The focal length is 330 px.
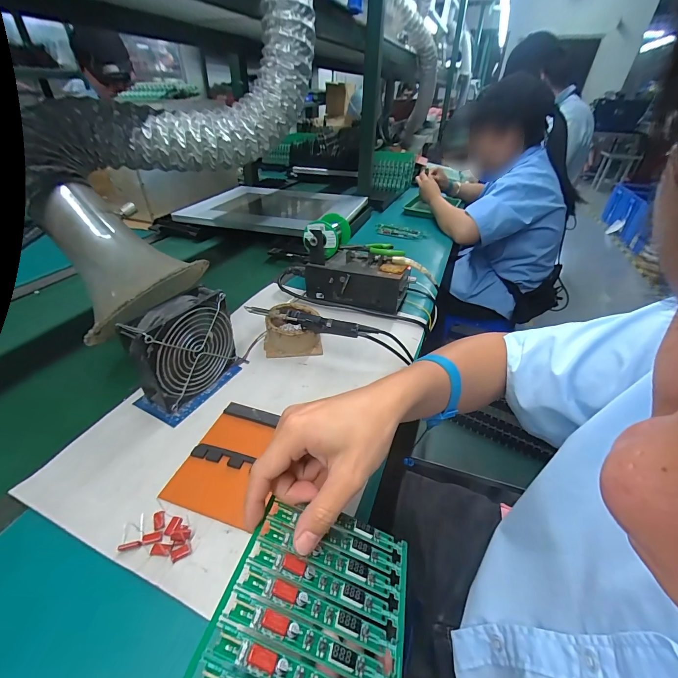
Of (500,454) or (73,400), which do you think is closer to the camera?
(73,400)

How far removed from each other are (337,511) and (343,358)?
0.931 feet

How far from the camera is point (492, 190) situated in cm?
91.2

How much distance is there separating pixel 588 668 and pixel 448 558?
0.785 feet

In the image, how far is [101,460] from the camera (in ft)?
1.144

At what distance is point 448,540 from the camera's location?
18.88 inches

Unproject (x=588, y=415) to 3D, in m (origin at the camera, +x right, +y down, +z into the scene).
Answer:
(0.229, 0.071, 0.303)

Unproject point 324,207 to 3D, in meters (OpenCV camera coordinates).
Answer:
(-0.047, -0.424, 1.061)

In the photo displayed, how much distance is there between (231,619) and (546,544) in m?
0.287

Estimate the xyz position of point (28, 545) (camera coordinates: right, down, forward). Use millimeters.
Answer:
(-270, 180, 287)

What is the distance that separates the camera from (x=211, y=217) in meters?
0.882

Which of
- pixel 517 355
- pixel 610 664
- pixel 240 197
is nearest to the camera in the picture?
pixel 610 664

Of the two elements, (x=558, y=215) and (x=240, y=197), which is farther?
(x=240, y=197)

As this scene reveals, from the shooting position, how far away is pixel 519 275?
1036 millimetres

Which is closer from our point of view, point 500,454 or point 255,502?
point 255,502

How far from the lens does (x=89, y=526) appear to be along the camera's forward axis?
0.300 meters

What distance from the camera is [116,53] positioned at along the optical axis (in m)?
1.069

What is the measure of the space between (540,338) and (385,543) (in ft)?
0.857

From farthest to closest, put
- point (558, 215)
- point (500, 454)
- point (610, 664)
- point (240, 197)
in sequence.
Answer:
point (240, 197) > point (558, 215) > point (500, 454) > point (610, 664)

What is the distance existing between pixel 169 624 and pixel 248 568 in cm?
9.6

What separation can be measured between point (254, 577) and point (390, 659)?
0.331 feet

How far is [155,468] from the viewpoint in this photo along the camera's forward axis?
1.142 feet

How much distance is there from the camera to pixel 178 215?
0.883 metres
